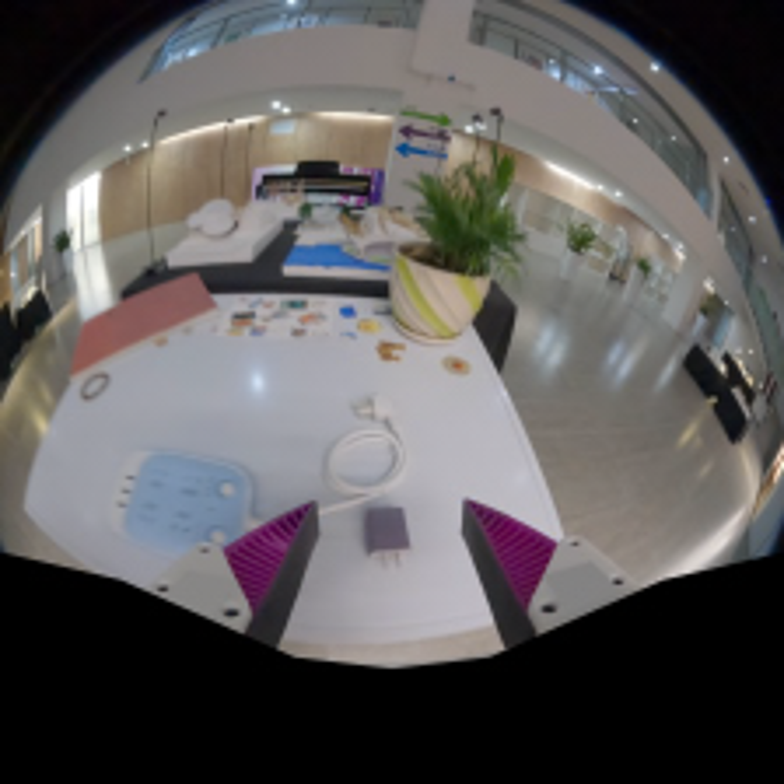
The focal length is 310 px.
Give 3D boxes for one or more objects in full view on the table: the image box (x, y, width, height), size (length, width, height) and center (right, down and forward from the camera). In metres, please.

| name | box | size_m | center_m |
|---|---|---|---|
| dark gray power adapter | [364, 508, 46, 56] | [0.048, 0.039, 0.023] | [-0.006, 0.140, 0.276] |

